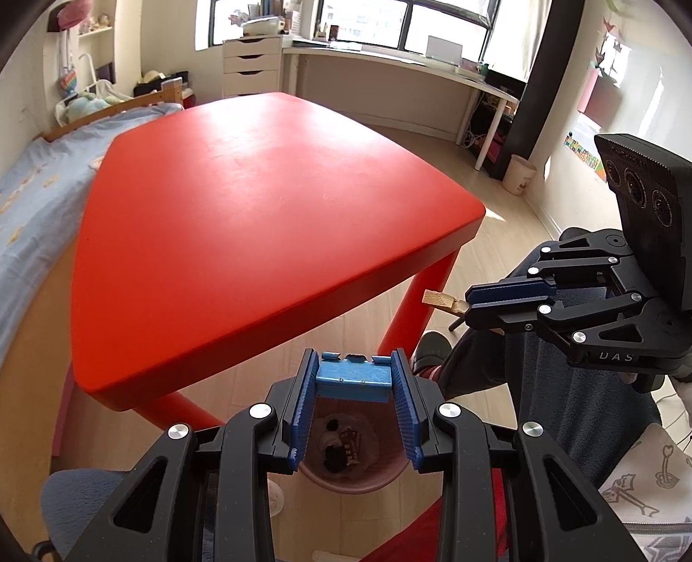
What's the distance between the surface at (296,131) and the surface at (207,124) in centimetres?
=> About 20.9 centimetres.
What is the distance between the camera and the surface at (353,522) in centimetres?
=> About 42.2 centimetres.
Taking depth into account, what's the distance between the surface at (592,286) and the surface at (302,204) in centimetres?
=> About 28.1 centimetres.
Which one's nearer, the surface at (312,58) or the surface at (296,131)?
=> The surface at (296,131).
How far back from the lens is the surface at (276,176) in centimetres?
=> About 33.1 centimetres.
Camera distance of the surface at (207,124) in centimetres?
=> About 46.5 centimetres.
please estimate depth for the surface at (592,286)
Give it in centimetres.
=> About 13.1 centimetres.
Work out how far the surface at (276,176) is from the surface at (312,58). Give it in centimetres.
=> About 188.0 centimetres.
